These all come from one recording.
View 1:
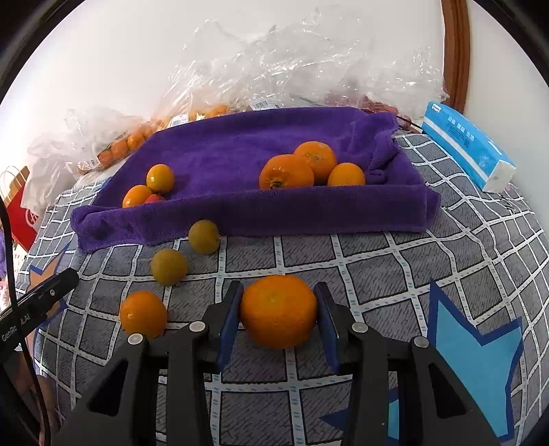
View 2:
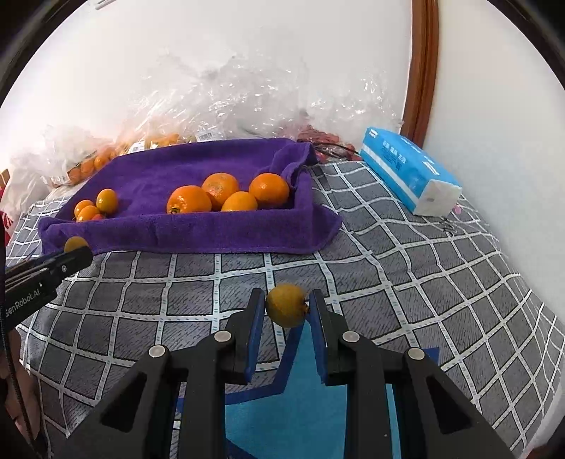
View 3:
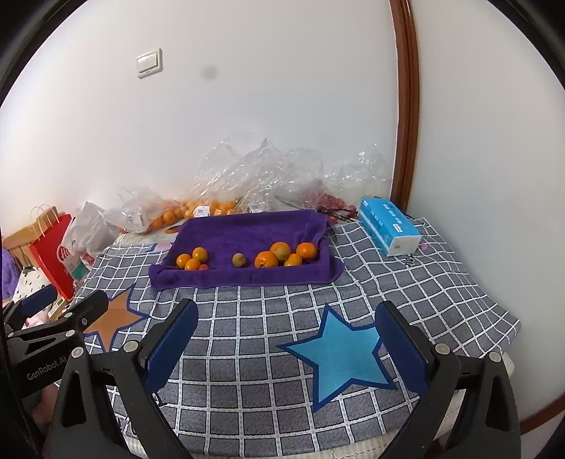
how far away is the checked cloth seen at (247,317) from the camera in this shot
33.0 centimeters

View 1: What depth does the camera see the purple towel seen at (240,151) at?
25.3 centimeters

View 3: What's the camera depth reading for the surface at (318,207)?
56.2 centimeters

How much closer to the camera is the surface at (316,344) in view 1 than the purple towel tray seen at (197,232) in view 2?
6.5 centimeters

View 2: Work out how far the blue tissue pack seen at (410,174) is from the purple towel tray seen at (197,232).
24.2 centimeters

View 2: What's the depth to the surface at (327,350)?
7.1 centimeters

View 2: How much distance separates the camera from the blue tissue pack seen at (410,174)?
22.7 centimeters

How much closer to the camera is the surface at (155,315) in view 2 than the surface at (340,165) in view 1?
3.1 centimeters

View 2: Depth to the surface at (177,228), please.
16.6 centimeters

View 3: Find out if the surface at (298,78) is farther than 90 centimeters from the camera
no

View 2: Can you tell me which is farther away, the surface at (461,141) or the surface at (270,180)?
the surface at (461,141)

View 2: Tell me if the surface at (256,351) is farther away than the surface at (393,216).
no

